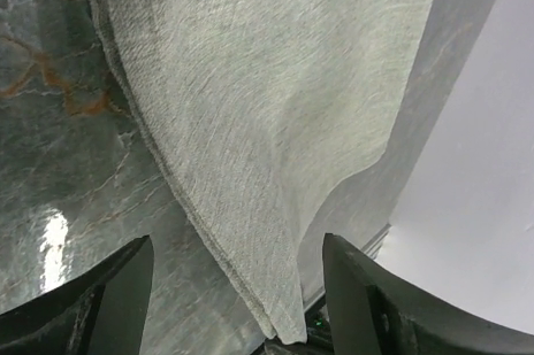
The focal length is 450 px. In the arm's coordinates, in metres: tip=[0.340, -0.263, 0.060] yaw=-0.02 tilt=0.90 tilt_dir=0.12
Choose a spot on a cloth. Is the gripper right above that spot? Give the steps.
Cloth: pixel (261, 32)
Spot straight below the gripper: (130, 178)
Gap right in the image ≈ 0.067 m
Gap up in the image ≈ 0.036 m
Image right, in the arm's axes = (cos(yaw), sin(yaw)) = (cos(-0.02), sin(-0.02)) = (1.000, -0.020)
Image up, in the arm's axes = (-sin(yaw), cos(yaw)) = (0.020, 1.000)
Move = gap right · image right + gap up · image up = 0.067 · (1.000, -0.020) + 0.036 · (0.020, 1.000) = (0.068, 0.035) m
Target = tip + move = (0.340, -0.263) + (0.068, 0.035) = (0.408, -0.228) m
Distance to move = √(0.068² + 0.035²) = 0.076 m
Lined up (within 0.02 m)? 0.076 ≥ 0.02, so no
